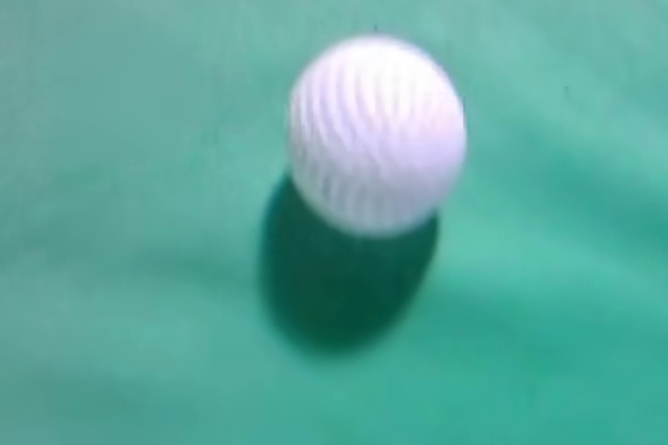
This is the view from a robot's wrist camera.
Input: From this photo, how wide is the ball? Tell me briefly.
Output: To fit around the ball, the fingers should spread 3.7 cm.
